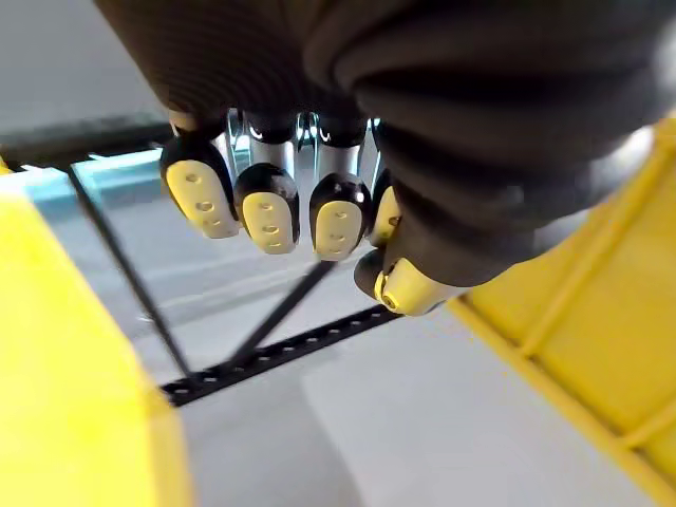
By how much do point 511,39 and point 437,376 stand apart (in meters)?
1.023

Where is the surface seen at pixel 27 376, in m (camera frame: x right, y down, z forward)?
(-0.172, 0.060, 0.171)

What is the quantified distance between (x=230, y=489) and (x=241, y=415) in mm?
163

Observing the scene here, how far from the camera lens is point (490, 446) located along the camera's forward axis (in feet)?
2.681

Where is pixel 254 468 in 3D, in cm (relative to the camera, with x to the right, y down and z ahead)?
(-21.5, 47.7, 74.9)

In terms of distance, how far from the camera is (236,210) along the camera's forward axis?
129 mm

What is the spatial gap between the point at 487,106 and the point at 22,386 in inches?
9.40

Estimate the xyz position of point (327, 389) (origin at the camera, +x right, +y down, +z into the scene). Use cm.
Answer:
(-5.1, 35.5, 90.8)

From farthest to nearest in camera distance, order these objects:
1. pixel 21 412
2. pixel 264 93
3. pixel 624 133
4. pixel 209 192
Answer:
pixel 21 412, pixel 209 192, pixel 264 93, pixel 624 133

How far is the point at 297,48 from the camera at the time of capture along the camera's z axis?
0.061 meters

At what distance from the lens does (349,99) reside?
7.4 centimetres

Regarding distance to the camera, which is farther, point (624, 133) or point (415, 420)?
point (415, 420)

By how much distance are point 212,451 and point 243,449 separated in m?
0.071

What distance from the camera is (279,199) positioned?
0.411ft

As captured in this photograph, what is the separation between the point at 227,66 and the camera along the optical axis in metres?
0.065

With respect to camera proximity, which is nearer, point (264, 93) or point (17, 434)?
point (264, 93)

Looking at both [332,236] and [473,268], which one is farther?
[332,236]

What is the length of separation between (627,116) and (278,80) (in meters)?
0.062

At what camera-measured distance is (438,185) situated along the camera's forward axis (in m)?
0.062

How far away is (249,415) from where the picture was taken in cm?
83.8

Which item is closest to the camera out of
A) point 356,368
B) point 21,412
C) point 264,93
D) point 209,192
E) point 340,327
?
point 264,93

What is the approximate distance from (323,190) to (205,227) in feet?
0.170

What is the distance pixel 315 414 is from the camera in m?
0.853
